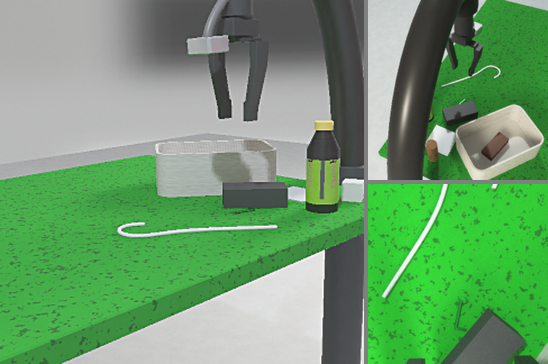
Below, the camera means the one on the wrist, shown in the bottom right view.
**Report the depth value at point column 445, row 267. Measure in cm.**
about 25.8 cm

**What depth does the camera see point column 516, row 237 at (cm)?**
about 25.9 cm

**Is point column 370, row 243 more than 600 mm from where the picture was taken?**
nope

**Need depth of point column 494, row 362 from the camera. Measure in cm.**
about 23.7 cm

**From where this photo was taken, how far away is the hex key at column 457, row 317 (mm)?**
about 262 mm

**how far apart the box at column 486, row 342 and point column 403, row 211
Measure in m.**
about 0.200 m

